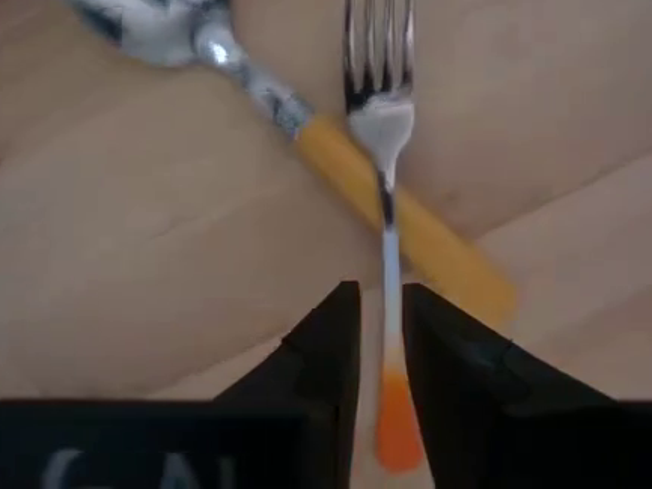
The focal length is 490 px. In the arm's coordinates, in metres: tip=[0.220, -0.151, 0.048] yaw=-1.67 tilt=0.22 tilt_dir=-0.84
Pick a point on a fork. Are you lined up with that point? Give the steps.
Fork: at (381, 173)
Going straight down, the gripper lands at: (346, 245)
Offset right in the image ≈ 0.011 m
Offset up in the image ≈ 0.025 m
Image right, in the arm's axes = (cos(yaw), sin(yaw)) = (cos(-1.67), sin(-1.67)) = (-0.099, -0.995)
Image up, in the arm's axes = (-sin(yaw), cos(yaw)) = (0.995, -0.099)
Move = offset right × image right + offset up × image up = 0.011 × (-0.099, -0.995) + 0.025 × (0.995, -0.099) = (0.024, -0.013) m
New position = tip + move = (0.220, -0.151) + (0.024, -0.013) = (0.244, -0.164) m
Length of the move = √(0.024² + (-0.013)²) = 0.027 m
Lined up (within 0.02 m)? 0.027 ≥ 0.02, so no
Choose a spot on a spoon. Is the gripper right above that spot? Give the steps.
Spoon: at (259, 85)
Going straight down, the gripper lands at: (346, 245)
Offset right in the image ≈ -0.027 m
Offset up in the image ≈ 0.054 m
Image right, in the arm's axes = (cos(yaw), sin(yaw)) = (cos(-1.67), sin(-1.67)) = (-0.099, -0.995)
Image up, in the arm's axes = (-sin(yaw), cos(yaw)) = (0.995, -0.099)
Move = offset right × image right + offset up × image up = -0.027 × (-0.099, -0.995) + 0.054 × (0.995, -0.099) = (0.056, 0.022) m
New position = tip + move = (0.220, -0.151) + (0.056, 0.022) = (0.276, -0.129) m
Length of the move = √(0.056² + 0.022²) = 0.060 m
Lined up (within 0.02 m)? 0.060 ≥ 0.02, so no
